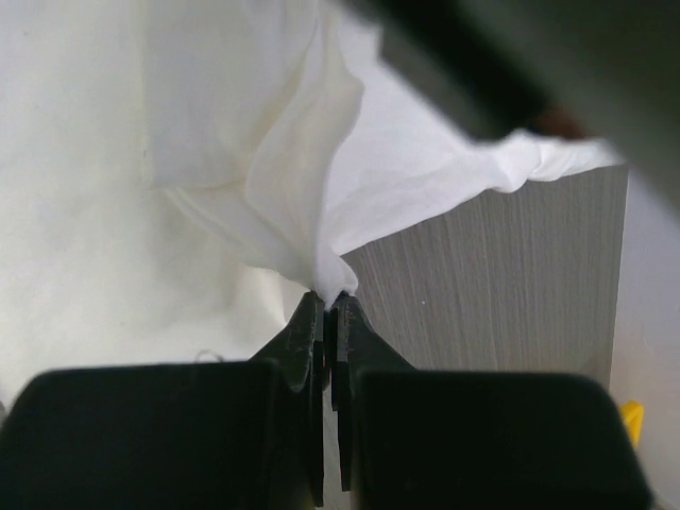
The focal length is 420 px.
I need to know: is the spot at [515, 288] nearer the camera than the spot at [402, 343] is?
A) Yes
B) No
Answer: B
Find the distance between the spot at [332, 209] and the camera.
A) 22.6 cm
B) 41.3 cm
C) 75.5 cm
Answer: A
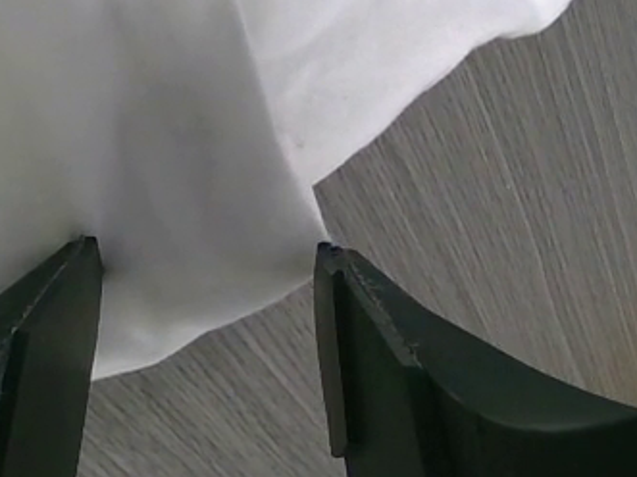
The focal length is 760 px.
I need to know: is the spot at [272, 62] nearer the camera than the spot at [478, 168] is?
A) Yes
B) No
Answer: A
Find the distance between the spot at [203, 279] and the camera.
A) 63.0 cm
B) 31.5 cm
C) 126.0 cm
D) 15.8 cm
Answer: D
